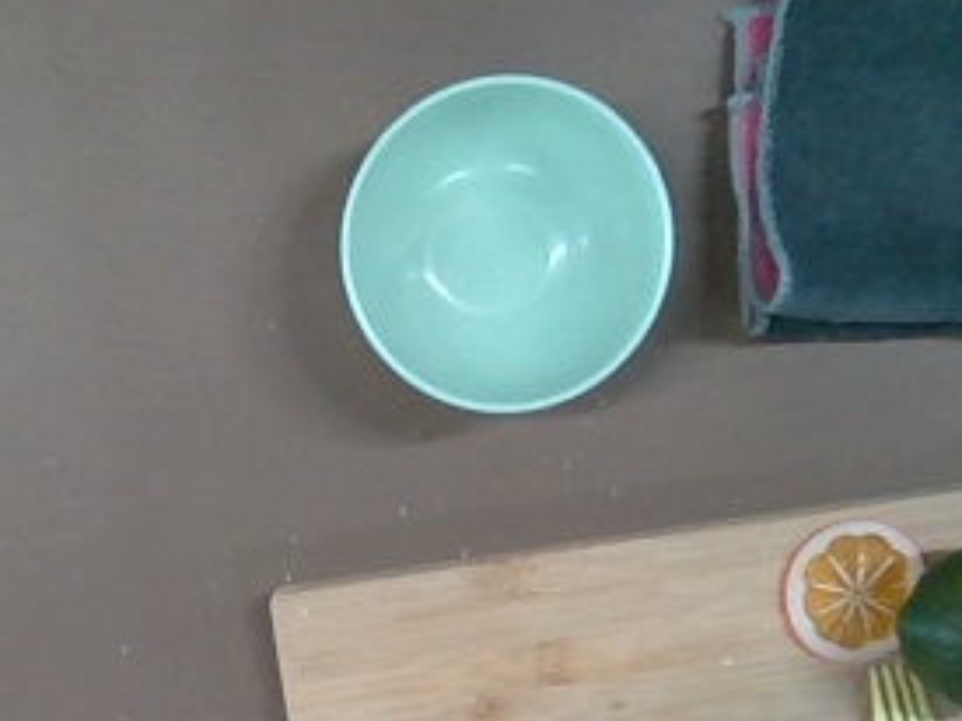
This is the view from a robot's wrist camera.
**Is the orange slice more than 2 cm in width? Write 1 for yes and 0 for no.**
1

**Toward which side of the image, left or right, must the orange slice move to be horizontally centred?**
left

